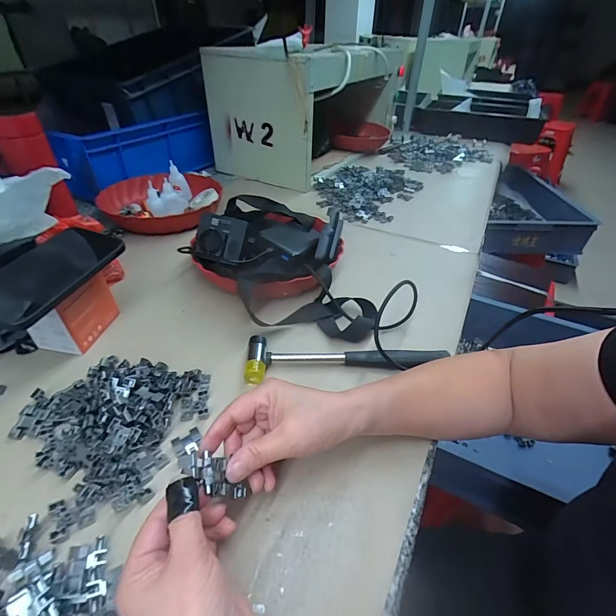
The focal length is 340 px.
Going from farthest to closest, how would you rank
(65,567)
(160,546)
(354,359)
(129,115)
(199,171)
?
(199,171)
(129,115)
(354,359)
(65,567)
(160,546)

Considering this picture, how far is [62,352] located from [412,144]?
1.246 meters

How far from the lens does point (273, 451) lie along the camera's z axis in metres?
0.267

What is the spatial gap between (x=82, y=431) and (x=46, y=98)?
1.013 meters

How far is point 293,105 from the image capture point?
2.571ft

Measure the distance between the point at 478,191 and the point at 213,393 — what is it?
0.903 m

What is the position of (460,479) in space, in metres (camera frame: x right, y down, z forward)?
(0.262, 0.294, 0.590)

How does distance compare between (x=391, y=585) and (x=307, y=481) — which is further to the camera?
(x=307, y=481)

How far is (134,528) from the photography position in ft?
0.938

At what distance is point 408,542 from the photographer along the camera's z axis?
0.930 ft

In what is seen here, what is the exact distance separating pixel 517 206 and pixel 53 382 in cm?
167.8

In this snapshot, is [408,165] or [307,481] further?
[408,165]

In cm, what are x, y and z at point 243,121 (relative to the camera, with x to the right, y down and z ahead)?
(-16.3, -47.3, 87.3)

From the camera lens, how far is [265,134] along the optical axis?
0.867 metres

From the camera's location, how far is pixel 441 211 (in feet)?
2.778

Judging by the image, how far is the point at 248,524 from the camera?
0.289 metres

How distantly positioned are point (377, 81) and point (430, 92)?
816 mm

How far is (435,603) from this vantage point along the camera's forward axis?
398 millimetres

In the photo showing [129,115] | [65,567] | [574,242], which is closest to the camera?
[65,567]

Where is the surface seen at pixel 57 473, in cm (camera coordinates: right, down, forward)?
(-22.8, 15.1, 31.3)

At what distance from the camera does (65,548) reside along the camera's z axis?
0.272 meters

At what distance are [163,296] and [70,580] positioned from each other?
0.357 metres
